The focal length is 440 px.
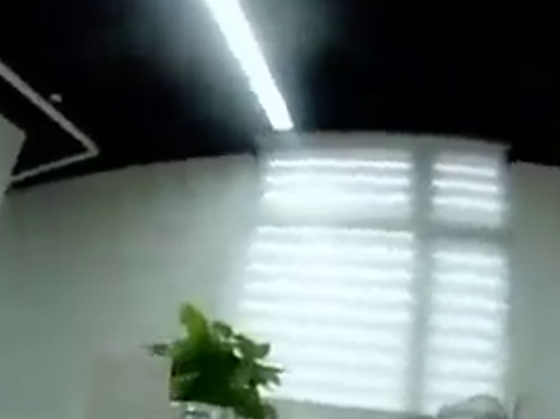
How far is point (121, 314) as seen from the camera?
2.83 meters

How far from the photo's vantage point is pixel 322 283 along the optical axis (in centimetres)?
260.3

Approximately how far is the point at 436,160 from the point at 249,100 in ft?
4.25

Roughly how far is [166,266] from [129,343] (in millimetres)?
573

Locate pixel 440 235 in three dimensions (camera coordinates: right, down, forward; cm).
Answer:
(96.3, 12.3, 254.6)

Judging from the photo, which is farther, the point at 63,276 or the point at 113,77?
the point at 63,276

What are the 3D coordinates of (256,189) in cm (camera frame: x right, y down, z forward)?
(-16.1, -13.8, 301.6)

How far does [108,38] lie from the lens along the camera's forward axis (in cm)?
246.0

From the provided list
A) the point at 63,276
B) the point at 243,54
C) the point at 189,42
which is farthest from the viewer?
the point at 63,276

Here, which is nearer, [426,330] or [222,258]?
[426,330]

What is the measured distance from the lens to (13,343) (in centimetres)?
300.3

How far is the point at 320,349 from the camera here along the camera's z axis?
241.7cm

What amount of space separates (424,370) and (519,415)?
606mm

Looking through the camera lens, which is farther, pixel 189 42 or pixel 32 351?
pixel 32 351

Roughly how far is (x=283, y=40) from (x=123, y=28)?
3.075ft

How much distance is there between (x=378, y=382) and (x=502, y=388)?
71.0cm

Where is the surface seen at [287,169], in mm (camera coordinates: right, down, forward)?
(47, -282, 3045)

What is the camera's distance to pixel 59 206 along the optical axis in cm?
348.7

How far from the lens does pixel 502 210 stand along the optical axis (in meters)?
2.51

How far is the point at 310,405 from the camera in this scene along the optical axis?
89.53 inches

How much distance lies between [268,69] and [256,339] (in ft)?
5.12

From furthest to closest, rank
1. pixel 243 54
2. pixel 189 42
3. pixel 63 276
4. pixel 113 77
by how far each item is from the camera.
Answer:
pixel 63 276 → pixel 113 77 → pixel 189 42 → pixel 243 54

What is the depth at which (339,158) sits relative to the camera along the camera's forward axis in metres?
2.98
